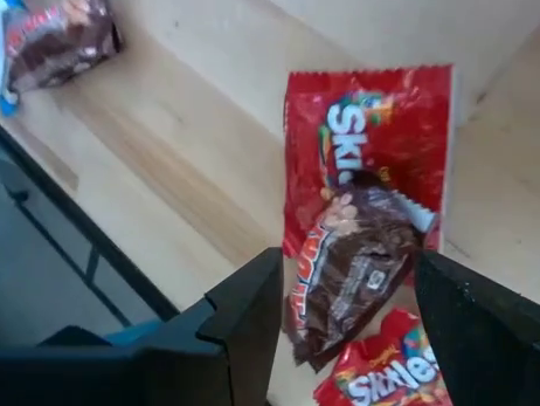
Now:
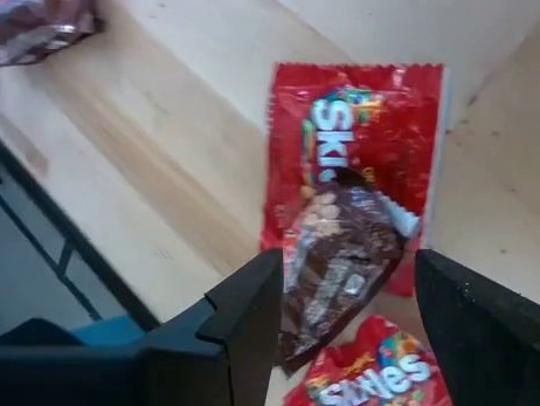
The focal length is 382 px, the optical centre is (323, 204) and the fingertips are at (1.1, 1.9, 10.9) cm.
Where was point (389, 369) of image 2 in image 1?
[415, 359]
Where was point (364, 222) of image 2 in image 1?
[381, 221]
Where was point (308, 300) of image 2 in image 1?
[333, 297]
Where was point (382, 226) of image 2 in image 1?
[400, 223]
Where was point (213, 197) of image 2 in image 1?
[235, 202]
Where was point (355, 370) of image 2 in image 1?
[382, 362]
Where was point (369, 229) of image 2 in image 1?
[387, 227]
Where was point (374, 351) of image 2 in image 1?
[399, 343]
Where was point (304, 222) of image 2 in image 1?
[325, 223]
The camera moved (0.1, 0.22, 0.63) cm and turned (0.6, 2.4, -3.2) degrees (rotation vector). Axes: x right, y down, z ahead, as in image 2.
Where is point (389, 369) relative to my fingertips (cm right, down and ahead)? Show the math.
Match in image 1: (415, 359)
Lens distortion: small
Corrected for the turn = (415, 359) rotated by (-0.6, -2.4, 3.2) degrees = (390, 367)
Shift in y = 367 - 369 = -2 px, too small to triangulate
Estimated depth ~ 14.2 cm
Right of the camera = (x - centre x) * depth / focal length = (389 - 323) * 14.2 / 382 = 2.5 cm
Down from the camera = (y - centre y) * depth / focal length = (369 - 204) * 14.2 / 382 = 6.1 cm
Offset = (right, down, depth) - fingertips = (2.5, 6.1, 14.2) - (1.1, 1.9, 10.9) = (1.4, 4.2, 3.3) cm
If I closed now, would that point be between the fingertips? no
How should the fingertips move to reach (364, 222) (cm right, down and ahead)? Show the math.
Match in image 1: (381, 221)
Lens distortion: small
Corrected for the turn = (381, 221) rotated by (-0.6, -2.4, 3.2) degrees = (364, 228)
Shift in y = 228 - 222 = 6 px, too small to triangulate
Estimated depth ~ 12.5 cm
Right of the camera = (x - centre x) * depth / focal length = (364 - 323) * 12.5 / 382 = 1.3 cm
Down from the camera = (y - centre y) * depth / focal length = (222 - 204) * 12.5 / 382 = 0.6 cm
Offset = (right, down, depth) - fingertips = (1.3, 0.6, 12.5) - (1.1, 1.9, 10.9) = (0.2, -1.3, 1.6) cm
If I closed now, would that point be between the fingertips? no
